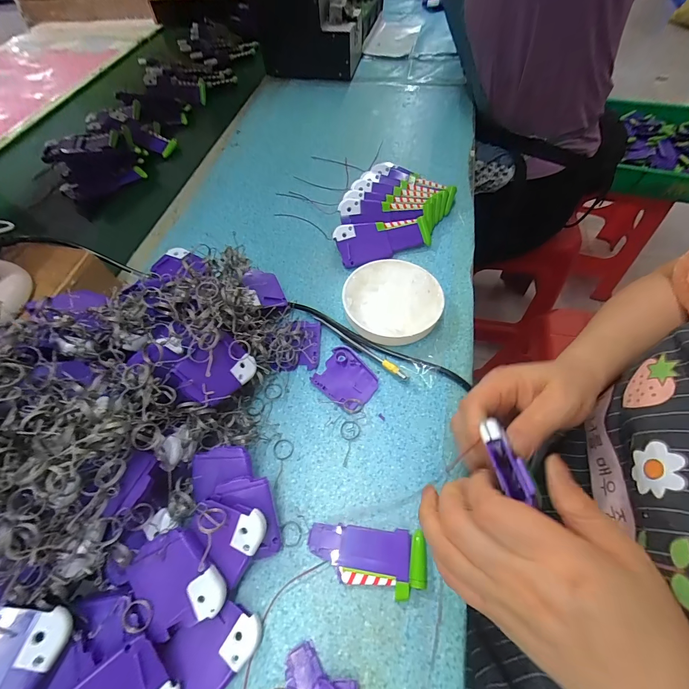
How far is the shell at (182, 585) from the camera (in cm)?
22.8
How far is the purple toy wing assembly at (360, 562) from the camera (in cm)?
25.5
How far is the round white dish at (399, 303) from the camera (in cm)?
37.0
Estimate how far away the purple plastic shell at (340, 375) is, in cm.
33.7
